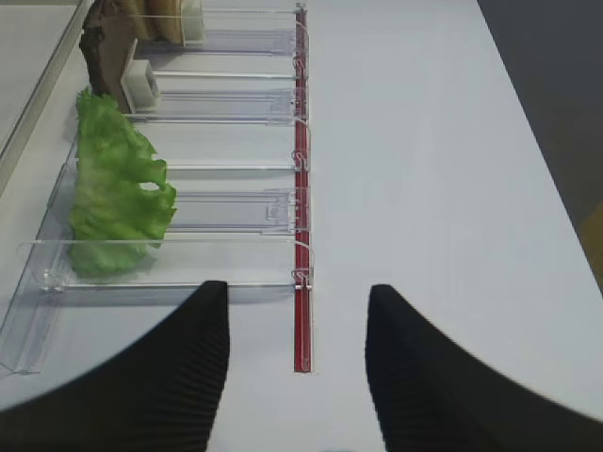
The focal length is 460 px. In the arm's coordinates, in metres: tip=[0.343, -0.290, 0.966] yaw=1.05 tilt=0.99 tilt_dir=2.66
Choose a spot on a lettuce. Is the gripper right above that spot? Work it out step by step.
Lettuce: pixel (114, 188)
Spot straight below the gripper: (317, 428)
Offset right in the picture ≈ -0.121 m
Offset up in the picture ≈ 0.124 m
Picture right, in the arm's axes = (cos(yaw), sin(yaw)) = (cos(1.05), sin(1.05)) = (0.498, 0.867)
Picture up, in the arm's axes = (-sin(yaw), cos(yaw)) = (-0.867, 0.498)
Move = offset right × picture right + offset up × picture up = -0.121 × (0.498, 0.867) + 0.124 × (-0.867, 0.498) = (-0.168, -0.043) m
Goal = tip + move = (0.343, -0.290) + (-0.168, -0.043) = (0.175, -0.333) m
Length of the move = √((-0.168)² + (-0.043)²) = 0.173 m
Lined up (within 0.02 m)? 0.173 ≥ 0.02, so no
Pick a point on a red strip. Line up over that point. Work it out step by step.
Red strip: pixel (301, 188)
Spot straight below the gripper: (317, 428)
Offset right in the picture ≈ -0.009 m
Offset up in the picture ≈ 0.173 m
Picture right, in the arm's axes = (cos(yaw), sin(yaw)) = (cos(1.05), sin(1.05)) = (0.498, 0.867)
Picture up, in the arm's axes = (-sin(yaw), cos(yaw)) = (-0.867, 0.498)
Move = offset right × picture right + offset up × picture up = -0.009 × (0.498, 0.867) + 0.173 × (-0.867, 0.498) = (-0.154, 0.078) m
Goal = tip + move = (0.343, -0.290) + (-0.154, 0.078) = (0.189, -0.212) m
Length of the move = √((-0.154)² + 0.078²) = 0.173 m
Lined up to begin with (within 0.02 m)? 0.173 ≥ 0.02, so no
